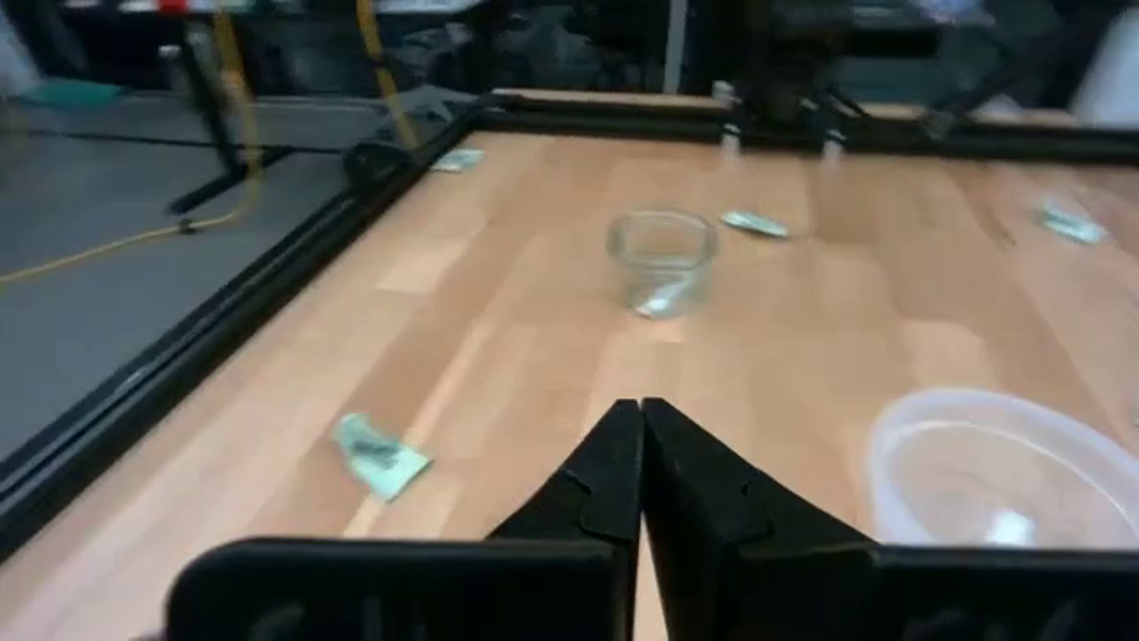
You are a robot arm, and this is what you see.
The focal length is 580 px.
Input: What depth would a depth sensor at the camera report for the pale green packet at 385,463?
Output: 29.5 centimetres
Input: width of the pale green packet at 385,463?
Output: 2.6 centimetres
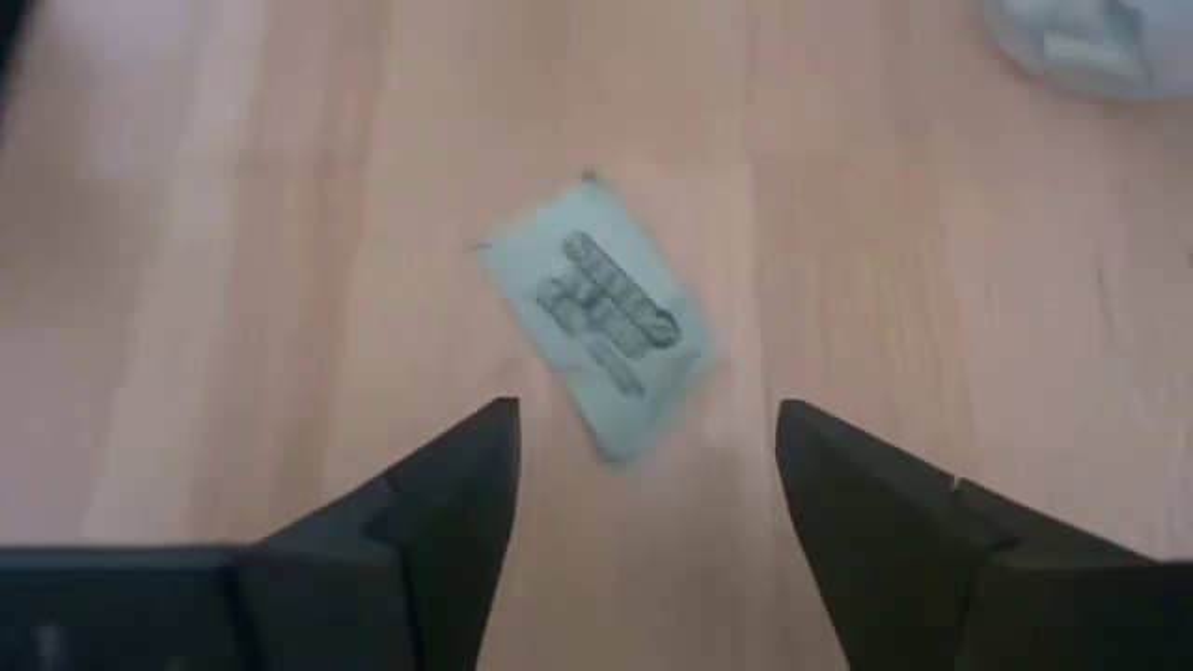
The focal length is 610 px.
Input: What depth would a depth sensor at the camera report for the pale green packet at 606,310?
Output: 13.7 centimetres
